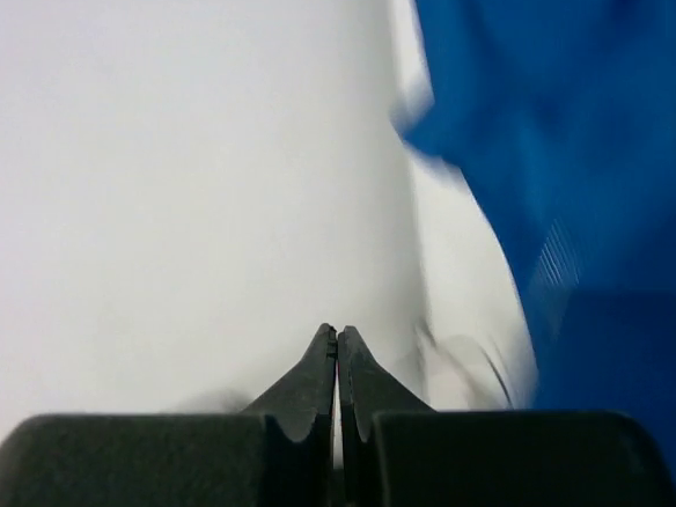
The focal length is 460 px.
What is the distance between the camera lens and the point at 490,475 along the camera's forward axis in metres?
0.031

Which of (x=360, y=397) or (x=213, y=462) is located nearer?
(x=213, y=462)

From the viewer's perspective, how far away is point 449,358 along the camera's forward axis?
23.78 inches

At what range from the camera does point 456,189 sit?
19.31 inches

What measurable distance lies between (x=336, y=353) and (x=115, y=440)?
84mm

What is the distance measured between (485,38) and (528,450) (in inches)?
11.43

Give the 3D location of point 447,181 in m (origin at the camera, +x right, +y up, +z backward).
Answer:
(0.123, 0.081, -0.515)

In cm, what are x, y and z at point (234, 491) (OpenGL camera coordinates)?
(-0.7, -1.6, -3.0)

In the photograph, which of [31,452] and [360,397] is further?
[360,397]

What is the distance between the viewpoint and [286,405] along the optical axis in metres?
0.082

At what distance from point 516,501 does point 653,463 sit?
11 millimetres

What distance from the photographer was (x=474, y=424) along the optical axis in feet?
0.109

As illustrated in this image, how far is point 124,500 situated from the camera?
3.0cm

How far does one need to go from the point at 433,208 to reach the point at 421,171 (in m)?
0.060

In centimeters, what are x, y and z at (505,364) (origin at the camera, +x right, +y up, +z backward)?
(16.4, -10.9, -44.2)

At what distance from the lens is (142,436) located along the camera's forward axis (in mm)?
33

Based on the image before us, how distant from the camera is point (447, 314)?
0.588 m

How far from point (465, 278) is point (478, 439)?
0.491m

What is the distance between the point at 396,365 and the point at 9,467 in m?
0.758

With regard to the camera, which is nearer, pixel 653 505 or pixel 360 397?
pixel 653 505

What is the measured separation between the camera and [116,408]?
568 millimetres
